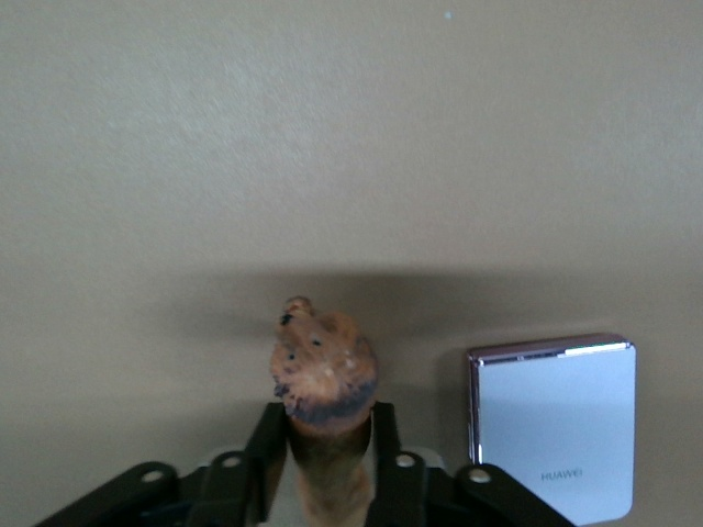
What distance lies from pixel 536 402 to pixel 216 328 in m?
0.145

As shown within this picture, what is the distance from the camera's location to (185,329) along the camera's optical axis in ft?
0.612

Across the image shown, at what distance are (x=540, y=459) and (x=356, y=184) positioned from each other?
148 mm

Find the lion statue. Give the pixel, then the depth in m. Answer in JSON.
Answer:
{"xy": [325, 368], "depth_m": 0.126}

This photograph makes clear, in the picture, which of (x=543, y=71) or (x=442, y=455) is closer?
(x=543, y=71)

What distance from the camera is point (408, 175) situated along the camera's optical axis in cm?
18.4

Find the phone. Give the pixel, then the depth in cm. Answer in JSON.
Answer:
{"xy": [555, 424], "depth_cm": 18.9}

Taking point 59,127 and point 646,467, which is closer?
point 59,127

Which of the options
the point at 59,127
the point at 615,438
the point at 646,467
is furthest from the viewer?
the point at 646,467

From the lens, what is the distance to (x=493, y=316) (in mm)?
195

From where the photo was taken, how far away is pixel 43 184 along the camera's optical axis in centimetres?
17.3

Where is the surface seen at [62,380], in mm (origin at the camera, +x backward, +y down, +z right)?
(-186, 49, -129)

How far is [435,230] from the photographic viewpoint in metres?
0.188

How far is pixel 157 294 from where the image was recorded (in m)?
0.183

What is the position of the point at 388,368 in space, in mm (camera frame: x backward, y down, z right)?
(-195, 46, 15)

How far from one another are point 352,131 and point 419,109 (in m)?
0.030

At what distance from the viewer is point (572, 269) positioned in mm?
195

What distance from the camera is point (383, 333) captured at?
19.3 cm

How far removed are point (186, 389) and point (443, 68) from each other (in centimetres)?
17.9
